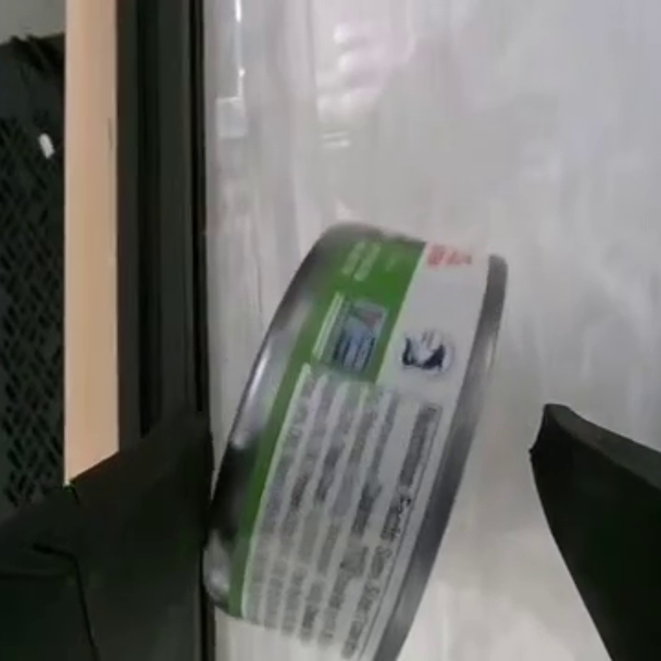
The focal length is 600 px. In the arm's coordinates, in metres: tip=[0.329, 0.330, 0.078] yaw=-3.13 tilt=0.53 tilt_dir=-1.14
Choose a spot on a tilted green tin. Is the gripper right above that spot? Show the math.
Tilted green tin: at (355, 450)
Going straight down, the gripper lands at: (371, 440)
Error right in the picture ≈ 0.001 m
Error up in the picture ≈ 0.000 m
Picture right, in the arm's axes = (cos(yaw), sin(yaw)) = (cos(-3.13), sin(-3.13)) = (-1.000, -0.012)
Picture up, in the arm's axes = (-sin(yaw), cos(yaw)) = (0.012, -1.000)
Move = error right · picture right + error up · picture up = 0.001 · (-1.000, -0.012) + 0.000 · (0.012, -1.000) = (-0.001, 0.000) m
New position = tip + move = (0.329, 0.330) + (-0.001, 0.000) = (0.328, 0.330) m
Length of the move = √((-0.001)² + 0.000²) = 0.001 m
Lined up (within 0.02 m)? 0.001 < 0.02, so yes
